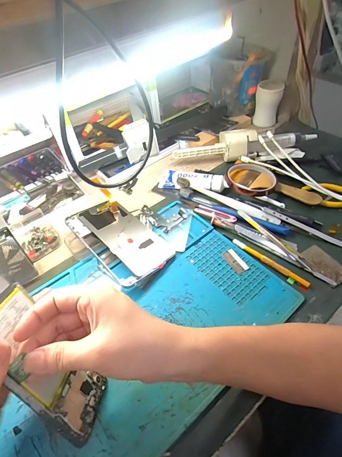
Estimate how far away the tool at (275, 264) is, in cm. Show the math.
Edge pixels: (232, 239), (309, 287)
Actual size across the view ≈ 12.6 cm
Size in pixels = √((309 - 232)² + (287 - 239)²) = 91 px
Focal length ≈ 270 px
Distance = focal length × actual size / size in pixels = 270 × 12.6 / 91 = 37.4 cm
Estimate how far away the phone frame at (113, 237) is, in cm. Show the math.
Edge pixels: (90, 207), (149, 277)
Actual size across the view ≈ 13.7 cm
Size in pixels = √((149 - 90)² + (277 - 207)²) = 92 px
Distance = focal length × actual size / size in pixels = 270 × 13.7 / 92 = 40.2 cm
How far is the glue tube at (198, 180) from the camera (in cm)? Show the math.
Edge pixels: (158, 182), (229, 187)
Actual size across the view ≈ 12.7 cm
Size in pixels = √((229 - 158)² + (187 - 182)²) = 71 px
Distance = focal length × actual size / size in pixels = 270 × 12.7 / 71 = 48.3 cm
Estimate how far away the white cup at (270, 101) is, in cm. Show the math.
Edge pixels: (272, 80), (260, 128)
Actual size across the view ≈ 10.7 cm
Size in pixels = √((272 - 260)² + (128 - 80)²) = 49 px
Distance = focal length × actual size / size in pixels = 270 × 10.7 / 49 = 59.0 cm
